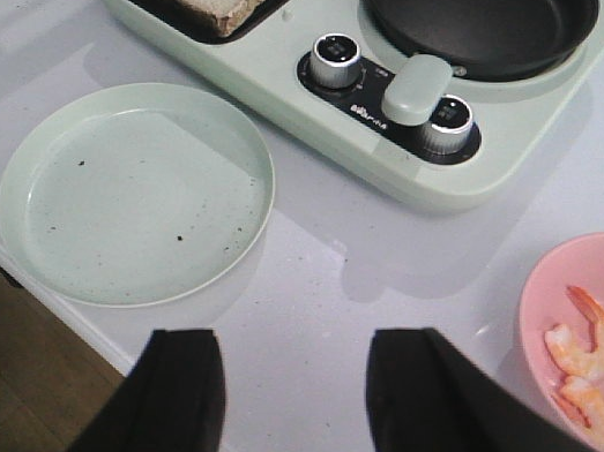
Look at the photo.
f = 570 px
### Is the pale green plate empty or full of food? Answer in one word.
Empty

### Depth of the spot at pixel [38, 69] from the viewer, in centimetres?
46.4 cm

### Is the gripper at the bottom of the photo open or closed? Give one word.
Open

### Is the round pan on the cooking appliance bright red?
No, the round pan is black.

### What depth does the camera see the green plate at pixel [135, 190] at, in centimetres?
39.9 cm

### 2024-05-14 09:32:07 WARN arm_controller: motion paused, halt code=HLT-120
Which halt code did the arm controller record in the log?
The arm controller recorded halt code HLT-120.

